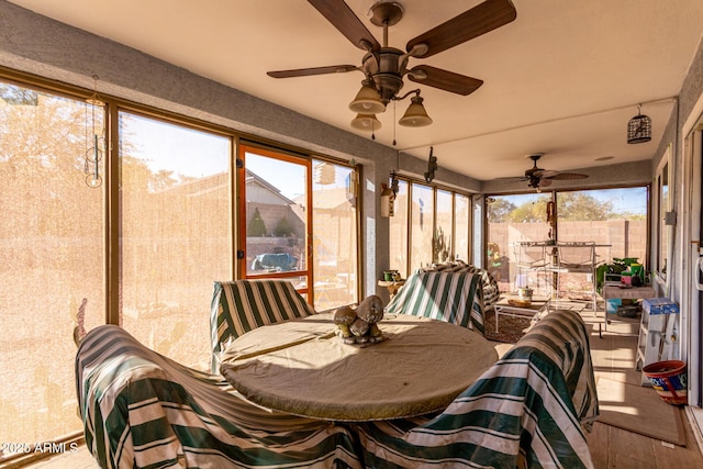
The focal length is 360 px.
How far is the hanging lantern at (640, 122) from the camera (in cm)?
311.9
